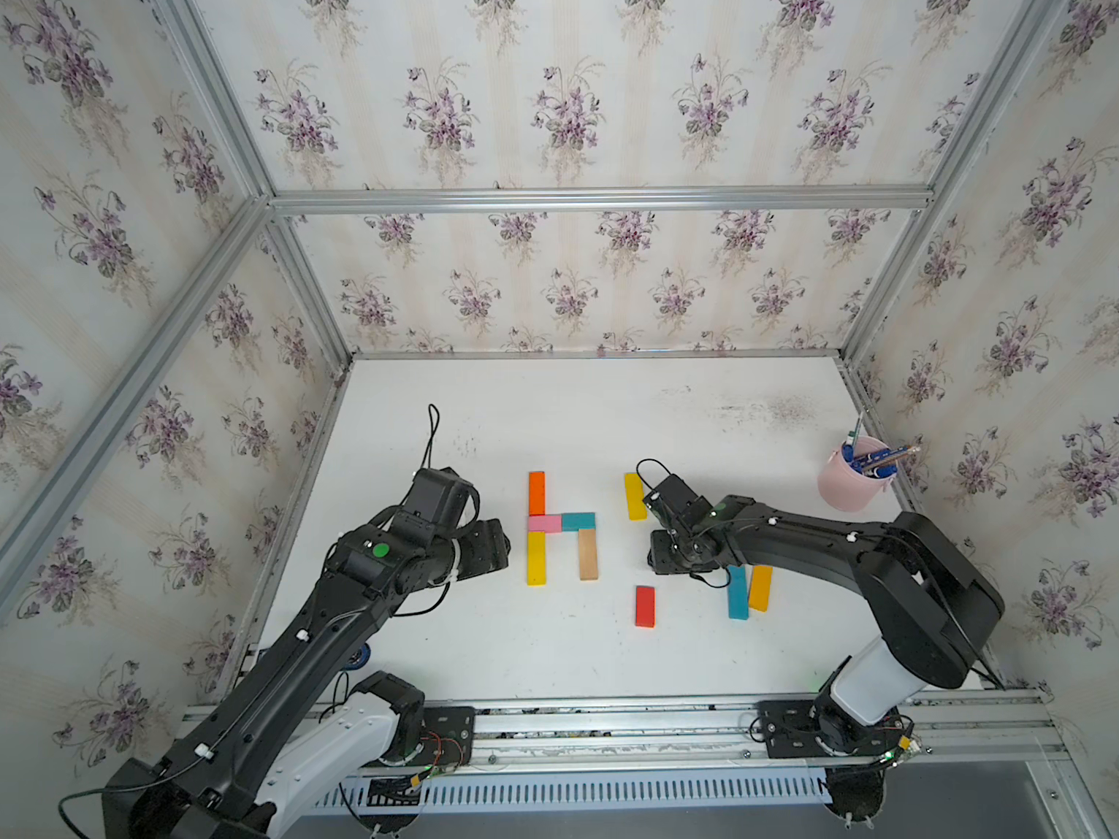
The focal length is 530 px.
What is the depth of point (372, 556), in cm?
51.7
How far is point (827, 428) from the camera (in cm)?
110.4
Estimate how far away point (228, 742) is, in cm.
40.1
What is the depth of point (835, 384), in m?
1.203
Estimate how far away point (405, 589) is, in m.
0.523
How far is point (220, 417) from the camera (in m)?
0.866
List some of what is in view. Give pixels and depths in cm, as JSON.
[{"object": "pink block", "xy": [535, 521], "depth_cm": 96.3}, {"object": "natural wood block", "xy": [589, 545], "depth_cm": 92.5}, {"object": "yellow block left group", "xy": [537, 542], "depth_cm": 93.3}, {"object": "white vent grille", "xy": [338, 793], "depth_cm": 70.3}, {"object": "red block", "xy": [644, 596], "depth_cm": 86.9}, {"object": "aluminium front rail", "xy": [956, 728], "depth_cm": 77.2}]
